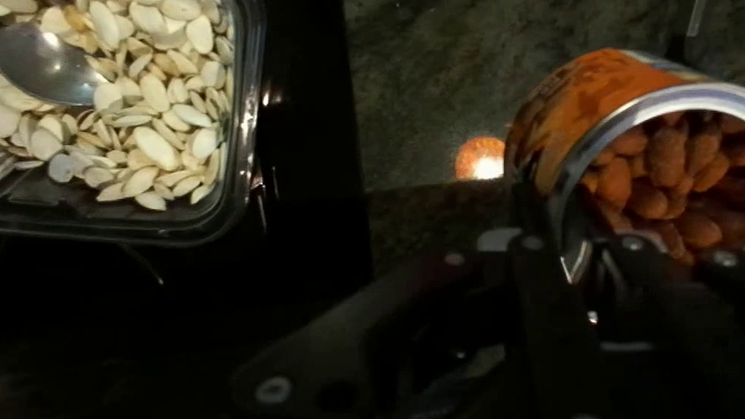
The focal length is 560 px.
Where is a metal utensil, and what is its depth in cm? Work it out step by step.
Pixel: (43, 64)
Edges: (13, 84), (41, 31)
Size in the image = √((41 − 13)² + (84 − 31)²) = 60 px
Actual size ≈ 2.9 cm
Distance from the camera = focal length × actual size / size in the image = 560 × 2.9 / 60 = 27.1 cm
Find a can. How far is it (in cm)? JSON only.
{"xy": [615, 87], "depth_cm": 16.2}
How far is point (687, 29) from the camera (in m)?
0.364
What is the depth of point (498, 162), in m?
0.417
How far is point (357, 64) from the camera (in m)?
0.376
